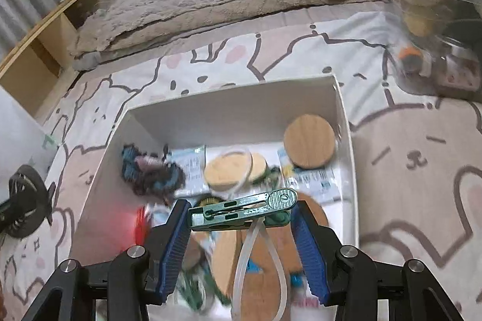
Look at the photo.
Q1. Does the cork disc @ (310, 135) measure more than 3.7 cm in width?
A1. yes

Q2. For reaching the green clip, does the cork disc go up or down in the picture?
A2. down

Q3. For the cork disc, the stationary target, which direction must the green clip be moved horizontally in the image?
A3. right

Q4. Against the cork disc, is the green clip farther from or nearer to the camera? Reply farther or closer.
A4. closer

